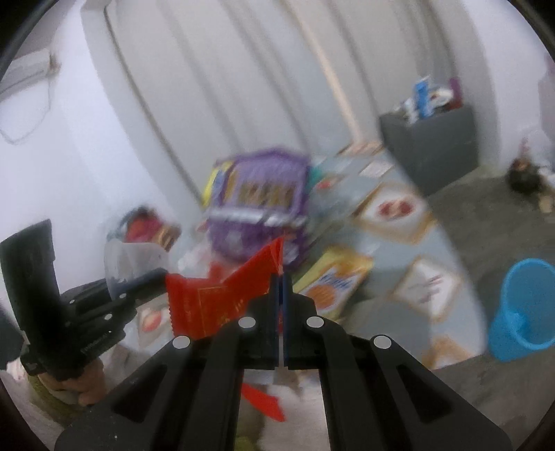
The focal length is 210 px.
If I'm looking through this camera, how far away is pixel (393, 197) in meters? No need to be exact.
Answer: 0.32
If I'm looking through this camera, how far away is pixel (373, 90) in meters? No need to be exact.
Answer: 0.92
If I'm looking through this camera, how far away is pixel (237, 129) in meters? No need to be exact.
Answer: 1.22
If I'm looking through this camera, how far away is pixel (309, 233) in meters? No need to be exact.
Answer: 0.34
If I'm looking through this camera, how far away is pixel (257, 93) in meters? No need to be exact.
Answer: 1.08
